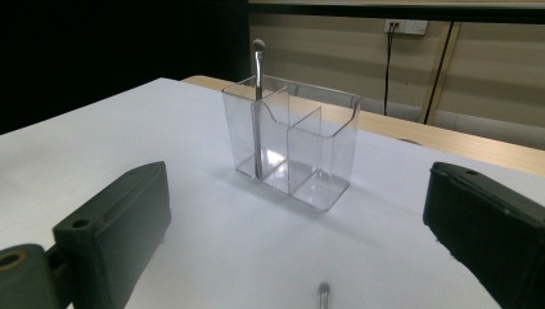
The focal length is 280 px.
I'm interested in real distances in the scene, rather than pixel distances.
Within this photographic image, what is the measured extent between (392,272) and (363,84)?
1.407m

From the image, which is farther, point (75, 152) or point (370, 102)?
point (370, 102)

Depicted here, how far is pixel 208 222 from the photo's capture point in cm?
27.1

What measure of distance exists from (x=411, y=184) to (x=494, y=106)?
4.082 ft

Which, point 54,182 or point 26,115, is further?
point 26,115

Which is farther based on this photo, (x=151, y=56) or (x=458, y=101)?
(x=458, y=101)

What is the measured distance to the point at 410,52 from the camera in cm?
128.9

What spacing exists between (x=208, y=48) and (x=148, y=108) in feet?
2.753

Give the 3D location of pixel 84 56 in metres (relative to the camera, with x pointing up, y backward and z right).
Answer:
(0.309, -0.874, -0.593)

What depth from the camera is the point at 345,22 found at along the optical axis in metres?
1.381

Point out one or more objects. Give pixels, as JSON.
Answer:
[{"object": "clear holder", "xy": [292, 144]}]

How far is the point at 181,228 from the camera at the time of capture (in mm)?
266

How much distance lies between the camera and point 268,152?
28.0 centimetres

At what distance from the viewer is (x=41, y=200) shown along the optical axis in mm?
313

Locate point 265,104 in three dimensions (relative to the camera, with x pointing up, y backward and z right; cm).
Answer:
(4.4, -25.2, -0.6)

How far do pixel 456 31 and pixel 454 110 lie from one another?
0.351m

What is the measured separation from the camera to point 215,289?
21.3 cm

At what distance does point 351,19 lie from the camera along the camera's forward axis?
1356 mm
